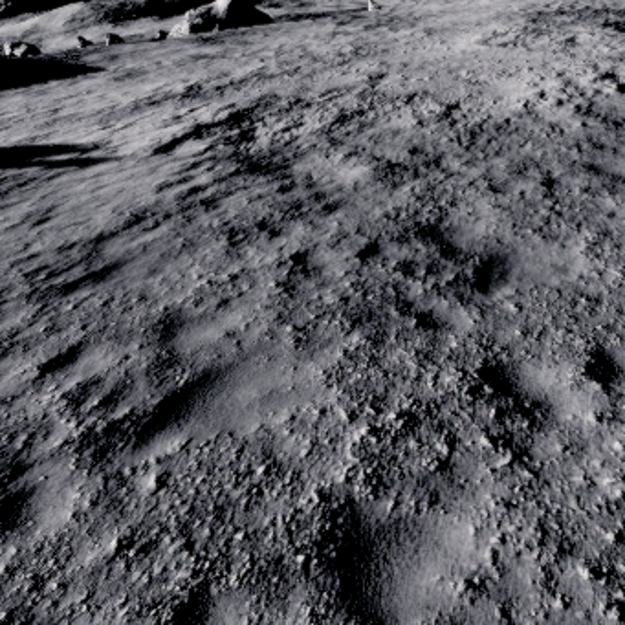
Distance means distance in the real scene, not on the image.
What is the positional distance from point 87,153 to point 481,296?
1539 centimetres

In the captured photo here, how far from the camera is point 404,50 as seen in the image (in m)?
30.9

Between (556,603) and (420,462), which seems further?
(420,462)

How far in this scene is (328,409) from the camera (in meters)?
5.67

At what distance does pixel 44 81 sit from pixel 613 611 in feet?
163

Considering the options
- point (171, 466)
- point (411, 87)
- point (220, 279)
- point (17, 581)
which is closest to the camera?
point (17, 581)

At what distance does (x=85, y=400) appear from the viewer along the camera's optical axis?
6.48 meters

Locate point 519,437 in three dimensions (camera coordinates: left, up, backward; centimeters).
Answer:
(-174, -102, -491)

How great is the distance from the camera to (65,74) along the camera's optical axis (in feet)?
154

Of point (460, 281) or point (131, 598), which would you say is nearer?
point (131, 598)

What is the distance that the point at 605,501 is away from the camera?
13.8 ft

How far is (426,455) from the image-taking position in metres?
4.93

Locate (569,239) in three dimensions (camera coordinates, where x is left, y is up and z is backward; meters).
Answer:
(-3.78, 1.06, -8.12)

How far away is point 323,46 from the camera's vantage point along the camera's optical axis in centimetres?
3922

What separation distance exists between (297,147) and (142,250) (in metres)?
6.82

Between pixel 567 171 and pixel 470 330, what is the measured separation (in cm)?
601

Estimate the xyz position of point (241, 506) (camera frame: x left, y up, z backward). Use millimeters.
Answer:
(483, -1397, -4843)

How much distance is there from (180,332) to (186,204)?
18.2 feet

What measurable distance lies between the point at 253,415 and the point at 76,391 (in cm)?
205

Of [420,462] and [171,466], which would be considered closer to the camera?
[420,462]

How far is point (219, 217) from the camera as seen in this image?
1128cm

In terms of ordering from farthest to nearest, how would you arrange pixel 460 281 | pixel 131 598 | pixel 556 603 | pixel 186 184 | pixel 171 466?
pixel 186 184, pixel 460 281, pixel 171 466, pixel 131 598, pixel 556 603

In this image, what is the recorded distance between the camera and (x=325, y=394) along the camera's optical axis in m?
5.87
